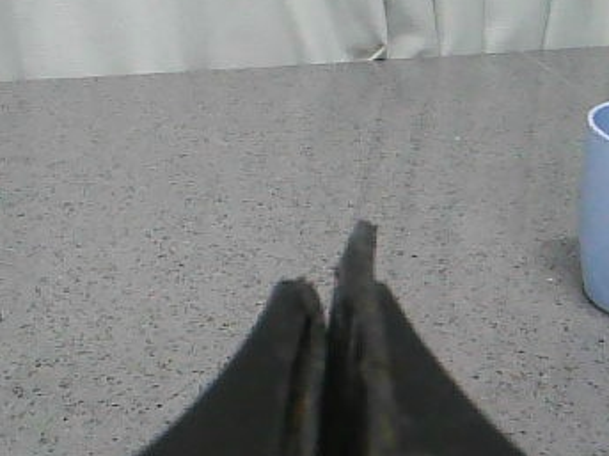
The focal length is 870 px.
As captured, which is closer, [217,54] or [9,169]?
[9,169]

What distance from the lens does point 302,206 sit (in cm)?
58.5

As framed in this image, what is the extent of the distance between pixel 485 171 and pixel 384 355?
0.556 metres

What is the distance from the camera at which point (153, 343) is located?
1.488ft

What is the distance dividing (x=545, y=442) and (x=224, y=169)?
1.048ft

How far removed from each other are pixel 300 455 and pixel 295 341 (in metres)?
0.019

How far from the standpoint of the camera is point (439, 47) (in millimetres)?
874

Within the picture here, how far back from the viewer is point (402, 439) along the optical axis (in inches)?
3.16

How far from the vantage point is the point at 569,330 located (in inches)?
18.33

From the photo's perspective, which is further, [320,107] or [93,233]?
[320,107]

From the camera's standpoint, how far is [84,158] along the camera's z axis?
0.644 m

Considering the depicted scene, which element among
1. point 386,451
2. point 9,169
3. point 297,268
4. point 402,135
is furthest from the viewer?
point 402,135

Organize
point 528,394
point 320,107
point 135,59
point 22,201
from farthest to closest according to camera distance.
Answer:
point 135,59 → point 320,107 → point 22,201 → point 528,394

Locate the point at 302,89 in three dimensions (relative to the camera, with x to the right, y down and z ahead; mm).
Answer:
(-2, -125, 779)

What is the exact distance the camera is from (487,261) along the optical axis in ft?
1.724

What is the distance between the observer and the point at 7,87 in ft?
2.518

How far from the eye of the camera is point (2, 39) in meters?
0.766

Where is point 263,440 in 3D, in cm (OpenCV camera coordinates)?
(-0.4, 1.8, 7.9)

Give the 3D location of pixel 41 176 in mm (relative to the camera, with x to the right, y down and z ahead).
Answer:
(-183, -37, 617)

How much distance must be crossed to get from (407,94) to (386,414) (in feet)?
2.312

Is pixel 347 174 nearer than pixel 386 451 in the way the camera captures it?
No

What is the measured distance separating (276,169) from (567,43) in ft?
1.429

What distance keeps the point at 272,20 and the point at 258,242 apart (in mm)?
343
